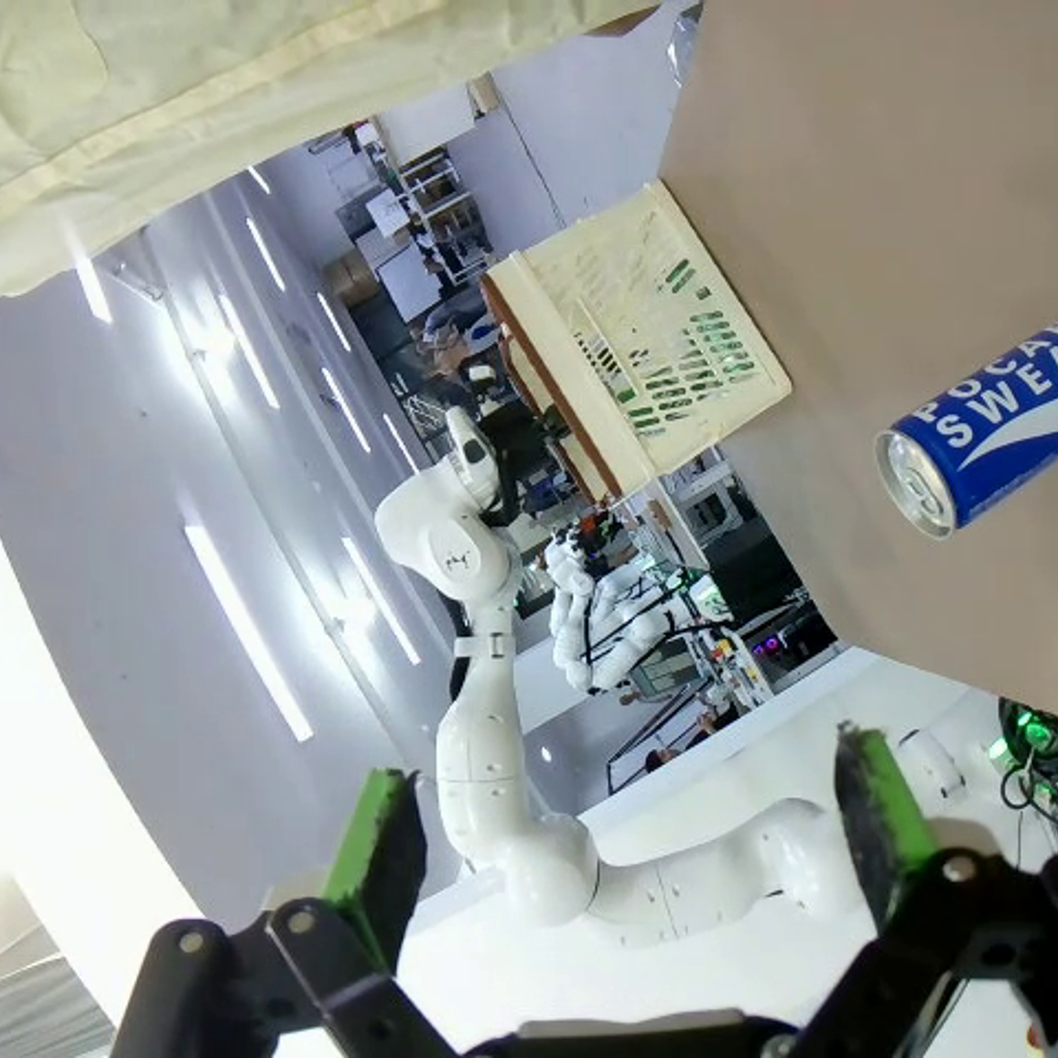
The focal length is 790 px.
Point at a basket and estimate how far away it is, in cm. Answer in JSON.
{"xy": [640, 342], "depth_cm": 72.7}
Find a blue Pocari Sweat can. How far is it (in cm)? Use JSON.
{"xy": [1006, 419], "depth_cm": 29.6}
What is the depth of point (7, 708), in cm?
175.1
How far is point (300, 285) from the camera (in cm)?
564.5
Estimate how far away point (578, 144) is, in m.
3.478
